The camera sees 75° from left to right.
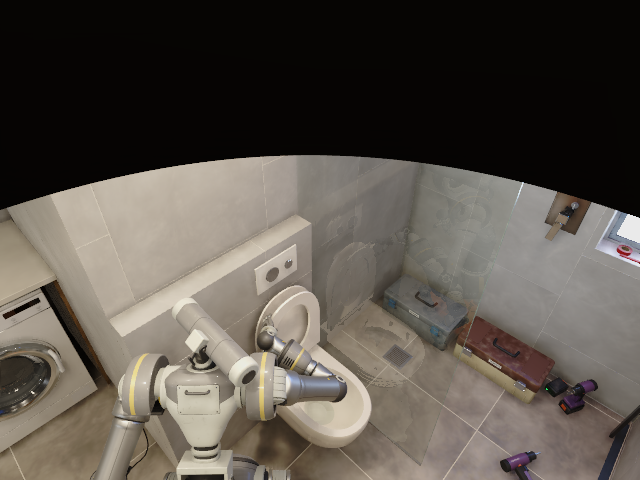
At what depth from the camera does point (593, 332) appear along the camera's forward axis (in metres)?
2.267

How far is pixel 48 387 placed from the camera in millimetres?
2147

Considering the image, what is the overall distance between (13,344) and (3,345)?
0.121 ft

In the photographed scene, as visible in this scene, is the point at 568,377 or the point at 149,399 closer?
the point at 149,399

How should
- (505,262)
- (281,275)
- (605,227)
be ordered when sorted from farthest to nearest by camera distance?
(505,262) > (605,227) > (281,275)

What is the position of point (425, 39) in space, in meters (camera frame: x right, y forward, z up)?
(0.009, 0.037, 0.017)

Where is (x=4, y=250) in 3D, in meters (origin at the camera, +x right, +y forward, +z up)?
(-1.536, 2.045, -0.051)

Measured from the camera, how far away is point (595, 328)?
2.249m

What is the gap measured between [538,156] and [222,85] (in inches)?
0.75

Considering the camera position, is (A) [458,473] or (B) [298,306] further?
(A) [458,473]

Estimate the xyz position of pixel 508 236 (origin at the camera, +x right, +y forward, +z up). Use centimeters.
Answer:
(106.2, 236.6, 2.0)

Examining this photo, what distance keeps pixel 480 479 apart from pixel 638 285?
3.997ft

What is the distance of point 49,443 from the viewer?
7.293 feet

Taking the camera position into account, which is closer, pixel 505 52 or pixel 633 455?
pixel 505 52

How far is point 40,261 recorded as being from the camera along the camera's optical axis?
78.19 inches

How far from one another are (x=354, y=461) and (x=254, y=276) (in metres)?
1.180

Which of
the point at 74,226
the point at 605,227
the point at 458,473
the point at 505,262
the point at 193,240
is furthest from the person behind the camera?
the point at 505,262

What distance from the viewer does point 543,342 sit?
8.275 feet

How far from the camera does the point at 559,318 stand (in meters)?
2.374

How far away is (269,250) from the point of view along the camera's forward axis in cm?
170.9

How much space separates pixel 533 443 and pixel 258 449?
4.814 ft

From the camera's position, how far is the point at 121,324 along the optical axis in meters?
1.391

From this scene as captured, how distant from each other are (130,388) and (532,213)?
6.624 ft
